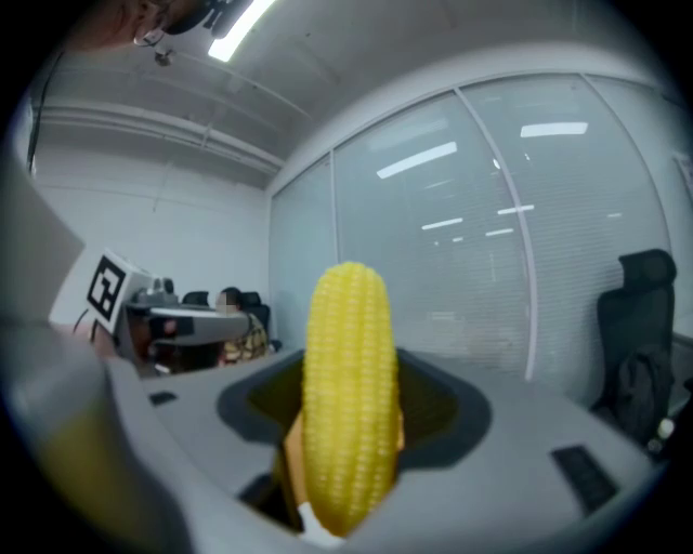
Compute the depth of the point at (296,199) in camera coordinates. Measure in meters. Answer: The point at (296,199) sits about 1.56 m away.
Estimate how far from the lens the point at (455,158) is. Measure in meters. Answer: About 0.67 m.
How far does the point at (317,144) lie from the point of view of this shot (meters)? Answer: Estimated at 1.41 m.
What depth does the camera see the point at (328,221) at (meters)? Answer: 1.25 m or so.
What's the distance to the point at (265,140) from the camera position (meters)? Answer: Depth: 1.95 m.
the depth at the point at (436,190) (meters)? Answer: Somewhere near 0.75 m.
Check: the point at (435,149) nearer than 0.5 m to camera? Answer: No.
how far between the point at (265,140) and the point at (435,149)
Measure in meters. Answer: 2.55 m
